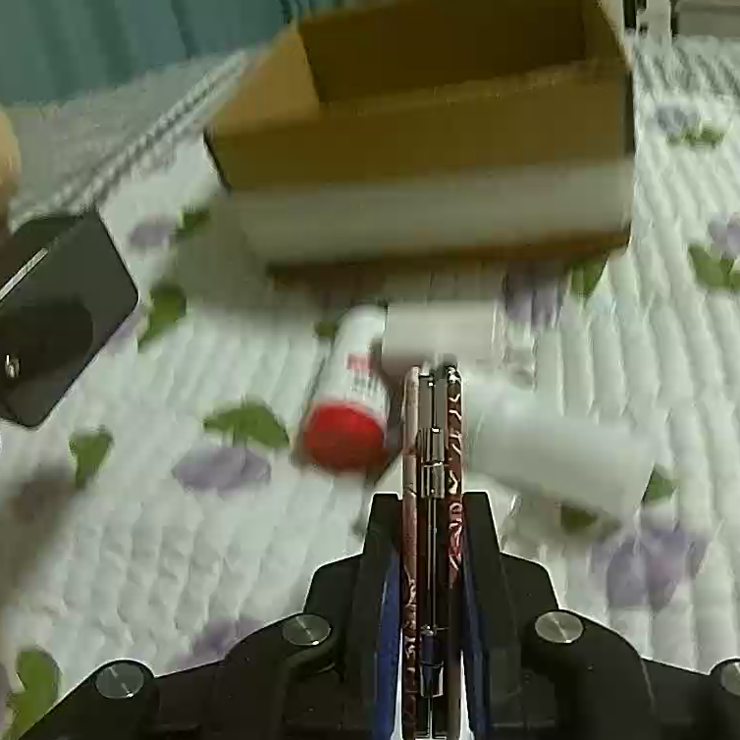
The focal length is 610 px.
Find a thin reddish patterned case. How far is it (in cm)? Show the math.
Location: (429, 558)
Edge pixels: (400, 553), (463, 553)
Apparent size = 463 − 400 = 63 px
Real size ≈ 1.0 cm
Depth = focal length × real size ÷ apparent size = 610 × 1.0 ÷ 63 = 9.7 cm
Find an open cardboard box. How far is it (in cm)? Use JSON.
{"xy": [429, 126], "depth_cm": 27.1}
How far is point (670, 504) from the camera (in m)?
0.216
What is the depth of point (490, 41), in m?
0.406
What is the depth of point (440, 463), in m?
0.103
